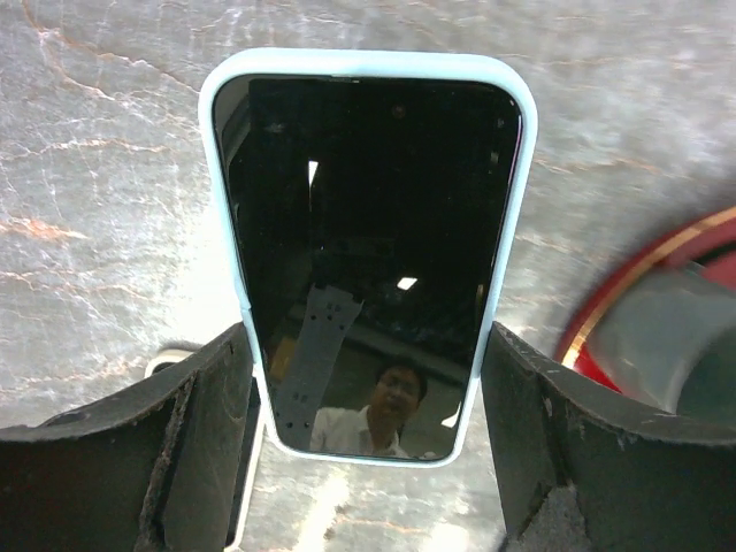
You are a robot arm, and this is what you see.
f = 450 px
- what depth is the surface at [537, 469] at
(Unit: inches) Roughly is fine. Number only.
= 4
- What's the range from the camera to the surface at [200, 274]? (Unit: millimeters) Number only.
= 268
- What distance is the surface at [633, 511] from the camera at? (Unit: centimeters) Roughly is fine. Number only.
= 6
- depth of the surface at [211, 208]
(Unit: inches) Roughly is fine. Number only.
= 10
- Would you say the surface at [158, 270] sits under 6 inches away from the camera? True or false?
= False
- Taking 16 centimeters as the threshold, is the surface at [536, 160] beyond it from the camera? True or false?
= True
